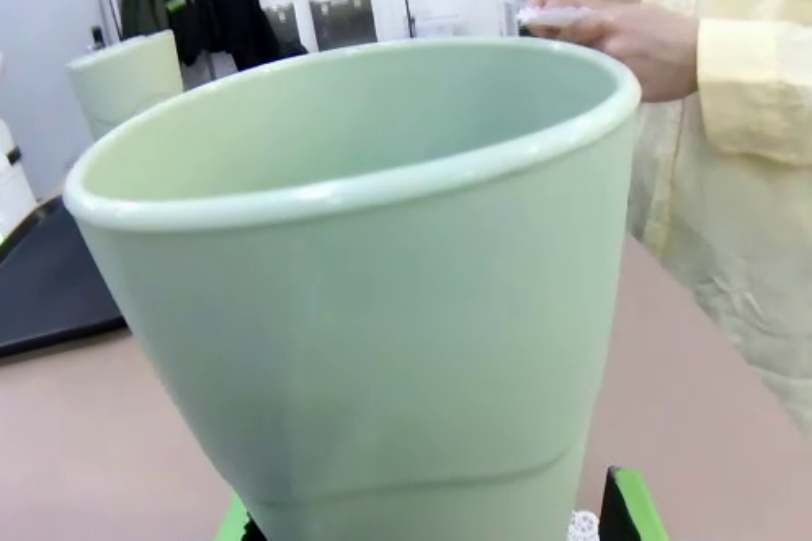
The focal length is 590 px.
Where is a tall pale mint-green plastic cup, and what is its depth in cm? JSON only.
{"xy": [378, 317], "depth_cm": 5.9}
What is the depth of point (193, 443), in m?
0.252
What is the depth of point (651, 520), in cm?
10.7
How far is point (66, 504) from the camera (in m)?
0.226
